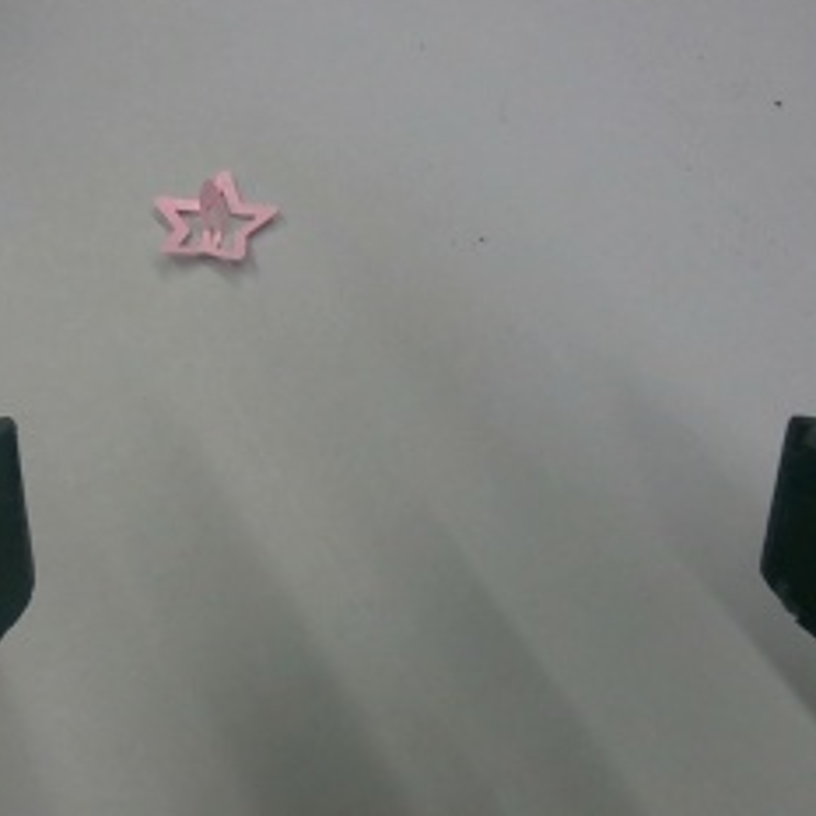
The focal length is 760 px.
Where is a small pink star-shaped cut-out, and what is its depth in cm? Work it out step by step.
Position in the image: (229, 218)
Edge pixels: (162, 217), (274, 217)
Size in the image = 274 - 162 = 112 px
Actual size: about 2.7 cm
Depth = focal length * actual size / size in the image = 760 * 2.7 / 112 = 18.3 cm
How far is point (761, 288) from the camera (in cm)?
17.1
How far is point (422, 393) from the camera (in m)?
0.160
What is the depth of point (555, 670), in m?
0.134
